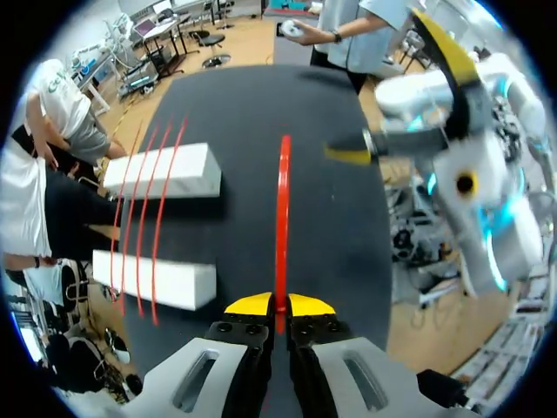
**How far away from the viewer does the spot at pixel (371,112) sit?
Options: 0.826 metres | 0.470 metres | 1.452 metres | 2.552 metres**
1.452 metres

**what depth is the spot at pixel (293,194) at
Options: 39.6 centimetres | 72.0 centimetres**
39.6 centimetres

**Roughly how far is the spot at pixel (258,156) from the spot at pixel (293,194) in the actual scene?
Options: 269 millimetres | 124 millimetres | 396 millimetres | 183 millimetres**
124 millimetres

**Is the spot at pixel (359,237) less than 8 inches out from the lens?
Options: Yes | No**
No

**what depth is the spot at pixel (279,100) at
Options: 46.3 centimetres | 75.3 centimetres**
46.3 centimetres

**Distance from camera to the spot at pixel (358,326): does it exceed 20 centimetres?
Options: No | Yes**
Yes

